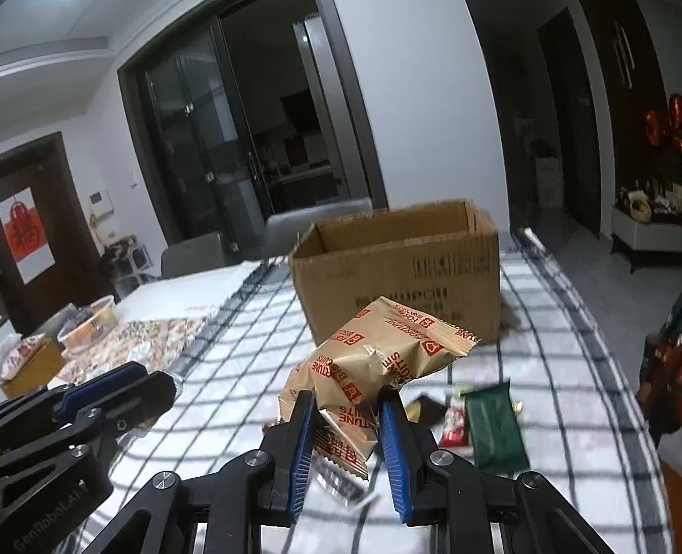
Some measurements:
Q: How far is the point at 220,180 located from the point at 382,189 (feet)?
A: 3.4
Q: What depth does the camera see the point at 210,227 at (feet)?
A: 6.6
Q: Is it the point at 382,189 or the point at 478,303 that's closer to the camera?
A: point at 478,303
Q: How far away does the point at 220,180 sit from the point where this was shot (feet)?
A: 5.9
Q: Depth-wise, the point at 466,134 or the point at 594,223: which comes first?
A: point at 466,134
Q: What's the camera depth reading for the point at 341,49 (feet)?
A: 3.9
